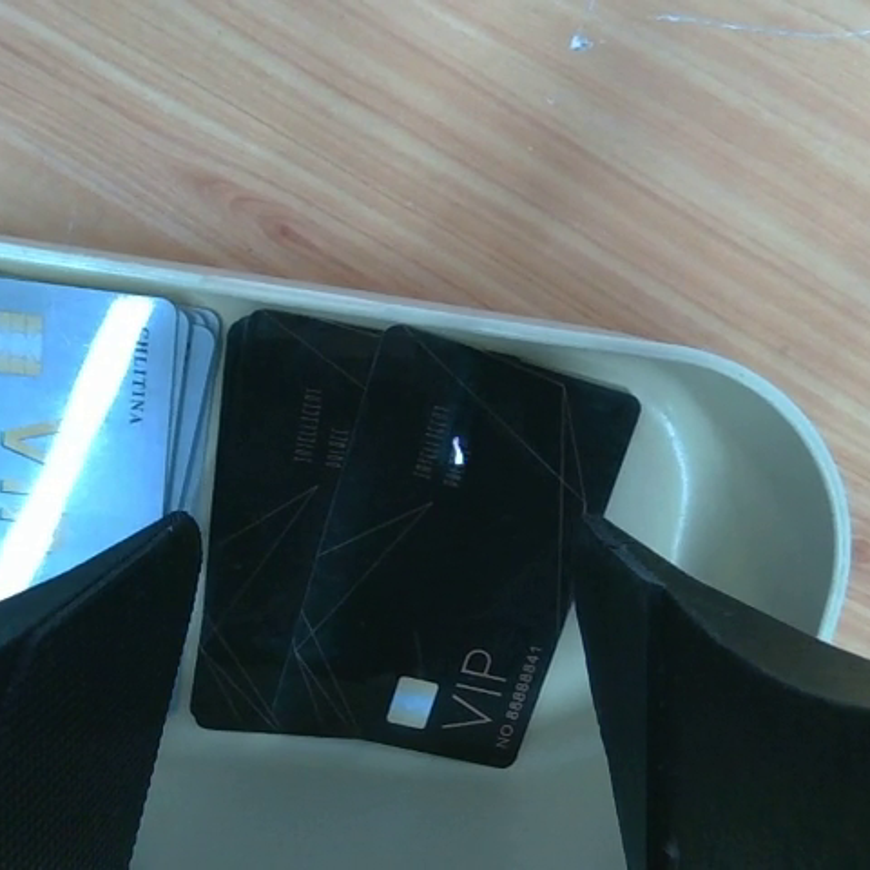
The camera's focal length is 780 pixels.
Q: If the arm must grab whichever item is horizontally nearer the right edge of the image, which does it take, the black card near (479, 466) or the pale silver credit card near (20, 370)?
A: The black card
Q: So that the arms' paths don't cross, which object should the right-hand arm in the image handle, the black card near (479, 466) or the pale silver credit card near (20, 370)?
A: The black card
